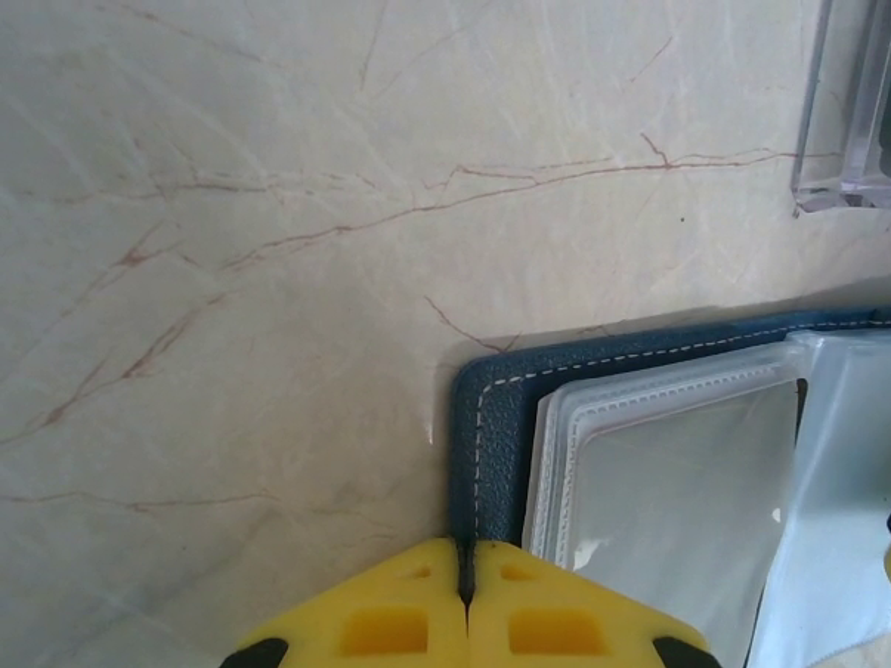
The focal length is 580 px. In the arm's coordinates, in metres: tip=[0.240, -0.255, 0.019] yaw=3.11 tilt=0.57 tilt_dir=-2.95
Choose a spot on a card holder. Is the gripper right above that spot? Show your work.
Card holder: at (495, 429)
Spot straight below the gripper: (456, 562)
Gap right in the image ~ 0.005 m
Gap up in the image ~ 0.024 m
Image right, in the arm's axes = (cos(yaw), sin(yaw)) = (cos(3.11), sin(3.11)) = (-1.000, 0.032)
Image up, in the arm's axes = (-sin(yaw), cos(yaw)) = (-0.032, -1.000)
Move = gap right * image right + gap up * image up = 0.005 * (-1.000, 0.032) + 0.024 * (-0.032, -1.000) = (-0.006, -0.024) m
New position = tip + move = (0.240, -0.255) + (-0.006, -0.024) = (0.234, -0.279) m
Length of the move = sqrt((-0.006)**2 + (-0.024)**2) = 0.025 m
Lined up (within 0.02 m)? 0.025 >= 0.02, so no
